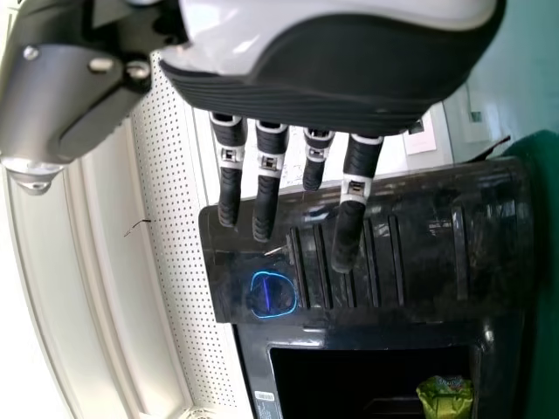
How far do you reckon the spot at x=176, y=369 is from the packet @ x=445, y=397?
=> I'd say 109.9 cm.
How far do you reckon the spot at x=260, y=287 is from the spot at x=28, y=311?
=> I'd say 73.8 cm.
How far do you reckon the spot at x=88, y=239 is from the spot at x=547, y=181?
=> I'd say 104.6 cm.
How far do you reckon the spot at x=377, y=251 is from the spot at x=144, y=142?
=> I'd say 107.4 cm.
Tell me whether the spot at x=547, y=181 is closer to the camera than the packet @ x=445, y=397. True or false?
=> True.
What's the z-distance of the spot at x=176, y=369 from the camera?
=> Approximately 103.6 cm.
